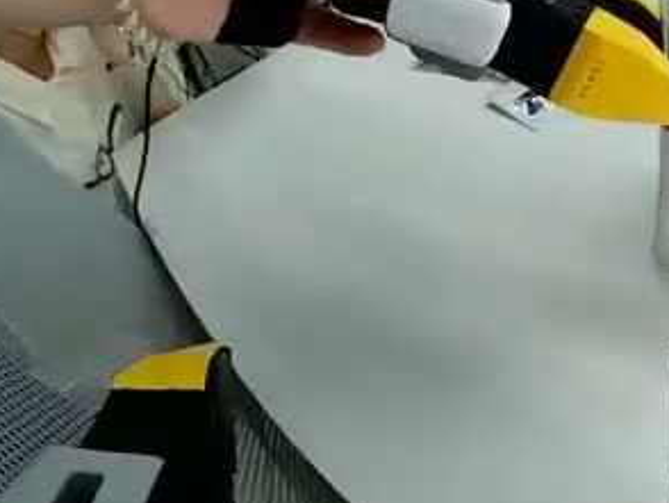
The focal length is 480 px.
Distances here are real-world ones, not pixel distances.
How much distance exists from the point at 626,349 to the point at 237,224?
0.842 ft

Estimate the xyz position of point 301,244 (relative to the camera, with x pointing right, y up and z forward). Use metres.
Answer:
(-0.020, 0.004, 0.294)

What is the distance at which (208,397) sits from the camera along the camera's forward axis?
9.9 centimetres

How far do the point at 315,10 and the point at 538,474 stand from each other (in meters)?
0.196

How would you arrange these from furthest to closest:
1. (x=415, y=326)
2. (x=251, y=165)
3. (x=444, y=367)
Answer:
(x=251, y=165) > (x=415, y=326) > (x=444, y=367)

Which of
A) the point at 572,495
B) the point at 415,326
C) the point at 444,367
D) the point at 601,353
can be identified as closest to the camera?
the point at 572,495

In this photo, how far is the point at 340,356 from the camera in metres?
0.222

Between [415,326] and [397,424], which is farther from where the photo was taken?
[415,326]

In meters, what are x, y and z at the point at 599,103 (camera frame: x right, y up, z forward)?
(0.074, 0.040, 0.115)

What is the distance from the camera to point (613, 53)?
0.343 ft

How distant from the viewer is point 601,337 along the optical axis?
172 mm

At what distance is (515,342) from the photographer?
0.624 ft

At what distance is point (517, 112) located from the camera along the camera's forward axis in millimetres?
312

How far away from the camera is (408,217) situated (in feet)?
0.907

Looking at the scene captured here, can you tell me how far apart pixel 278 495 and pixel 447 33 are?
0.607 feet

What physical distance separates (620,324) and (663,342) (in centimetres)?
2.1

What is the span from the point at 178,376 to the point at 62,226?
0.262 metres

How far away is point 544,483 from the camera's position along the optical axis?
0.470ft

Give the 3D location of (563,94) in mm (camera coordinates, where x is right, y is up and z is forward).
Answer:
(63, 43, 118)

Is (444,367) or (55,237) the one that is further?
(55,237)

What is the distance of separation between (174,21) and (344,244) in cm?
15.9

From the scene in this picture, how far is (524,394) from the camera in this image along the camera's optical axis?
0.171 m
